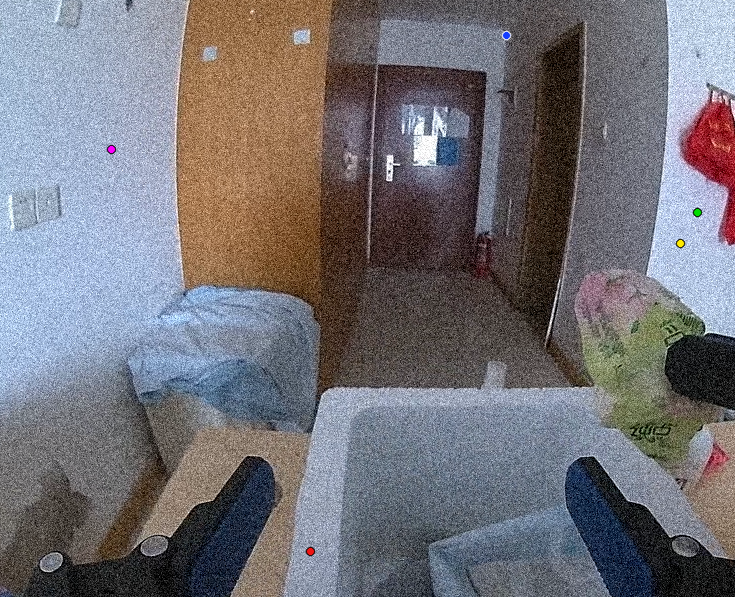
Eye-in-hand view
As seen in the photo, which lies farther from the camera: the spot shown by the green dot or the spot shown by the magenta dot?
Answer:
the spot shown by the green dot
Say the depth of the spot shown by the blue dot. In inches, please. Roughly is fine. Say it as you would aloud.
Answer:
one hundred twenty-nine inches
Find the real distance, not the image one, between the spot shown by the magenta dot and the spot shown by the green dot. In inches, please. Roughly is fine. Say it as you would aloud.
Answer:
eighty-three inches
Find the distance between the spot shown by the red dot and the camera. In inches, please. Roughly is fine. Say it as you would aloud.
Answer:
five inches
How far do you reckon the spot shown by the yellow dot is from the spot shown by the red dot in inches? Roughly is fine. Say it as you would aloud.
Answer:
sixty-nine inches
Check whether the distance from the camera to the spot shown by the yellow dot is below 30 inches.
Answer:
no
